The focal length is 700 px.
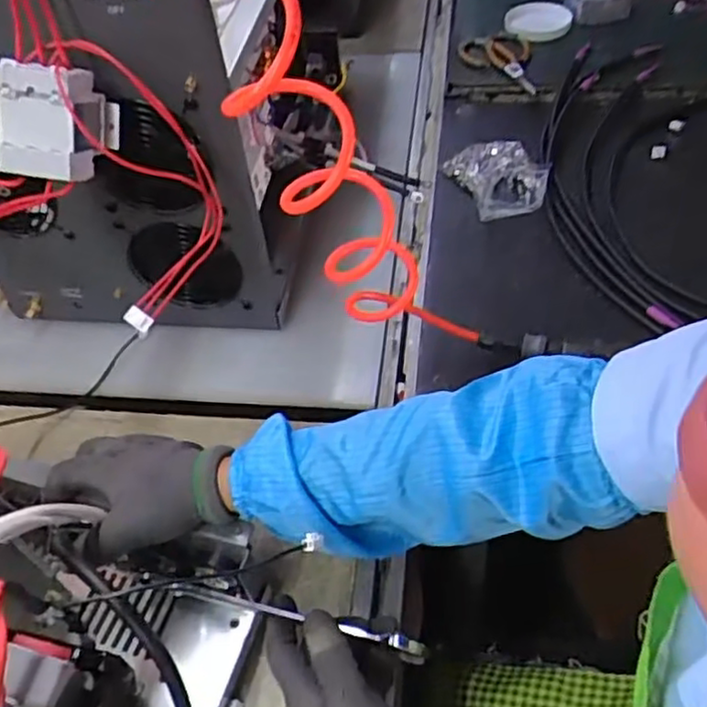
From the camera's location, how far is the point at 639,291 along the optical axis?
0.711 m

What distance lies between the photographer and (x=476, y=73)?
98.1 centimetres

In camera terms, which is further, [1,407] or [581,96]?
[581,96]

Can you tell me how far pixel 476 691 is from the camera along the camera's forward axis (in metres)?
0.685

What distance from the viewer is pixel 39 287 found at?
0.749 m

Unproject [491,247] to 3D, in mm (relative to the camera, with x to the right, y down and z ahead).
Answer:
(154, -118, 781)

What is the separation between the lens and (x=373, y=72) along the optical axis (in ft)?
3.612

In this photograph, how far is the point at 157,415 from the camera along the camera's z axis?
695mm

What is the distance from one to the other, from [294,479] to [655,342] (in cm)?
24.0

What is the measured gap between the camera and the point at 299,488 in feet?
1.534

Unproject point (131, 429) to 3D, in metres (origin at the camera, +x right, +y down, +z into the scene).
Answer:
(-0.219, 0.075, 0.690)

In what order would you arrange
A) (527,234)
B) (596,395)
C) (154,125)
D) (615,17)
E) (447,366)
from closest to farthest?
1. (596,395)
2. (154,125)
3. (447,366)
4. (527,234)
5. (615,17)

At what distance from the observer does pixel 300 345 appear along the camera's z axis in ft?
2.468

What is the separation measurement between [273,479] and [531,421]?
0.176m

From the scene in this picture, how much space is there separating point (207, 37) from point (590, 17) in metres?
0.752

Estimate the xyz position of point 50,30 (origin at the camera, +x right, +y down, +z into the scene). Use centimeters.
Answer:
(-21.5, -22.9, 49.6)

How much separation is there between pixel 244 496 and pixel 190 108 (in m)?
0.308

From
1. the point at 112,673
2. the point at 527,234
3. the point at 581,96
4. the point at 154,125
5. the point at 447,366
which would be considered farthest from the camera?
the point at 581,96

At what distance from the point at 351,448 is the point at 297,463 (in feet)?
0.131

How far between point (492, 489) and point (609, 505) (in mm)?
66

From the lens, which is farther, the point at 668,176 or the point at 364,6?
the point at 364,6

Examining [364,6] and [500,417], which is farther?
[364,6]

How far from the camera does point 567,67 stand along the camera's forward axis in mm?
988
